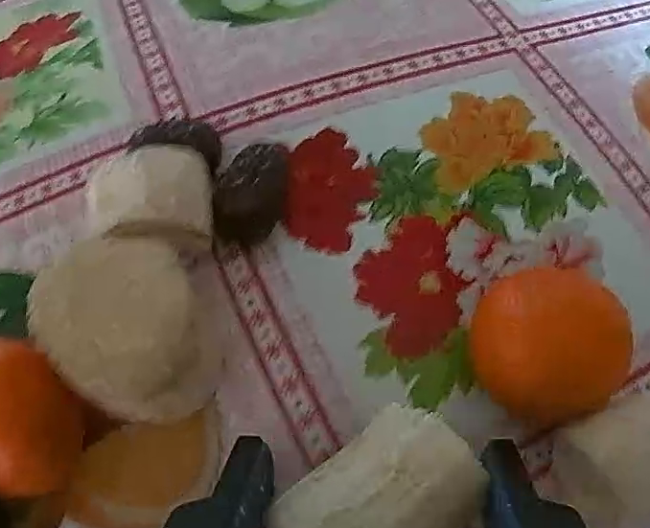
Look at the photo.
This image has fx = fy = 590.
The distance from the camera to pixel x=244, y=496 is 10 centimetres.
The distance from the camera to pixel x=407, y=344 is 14 centimetres.
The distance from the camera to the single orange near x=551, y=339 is 11 centimetres.
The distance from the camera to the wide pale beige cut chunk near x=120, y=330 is 11 centimetres.
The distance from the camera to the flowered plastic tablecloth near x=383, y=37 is 19 centimetres.
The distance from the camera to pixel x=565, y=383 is 11 centimetres.
